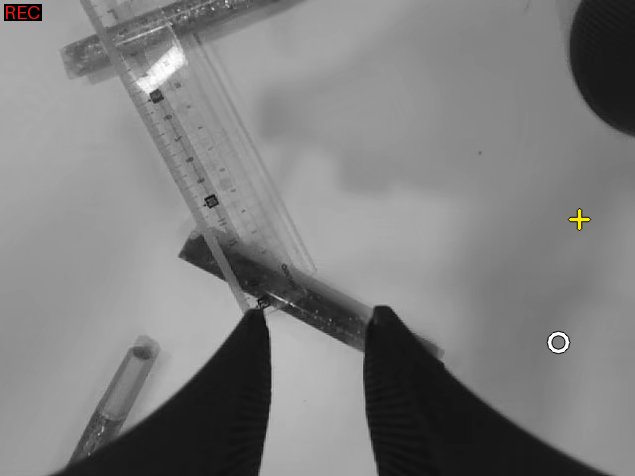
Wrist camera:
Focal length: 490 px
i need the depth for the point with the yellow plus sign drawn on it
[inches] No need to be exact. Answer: approximately 9 inches
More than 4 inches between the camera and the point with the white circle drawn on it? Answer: yep
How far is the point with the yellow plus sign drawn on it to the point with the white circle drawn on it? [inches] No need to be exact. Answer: approximately 2 inches
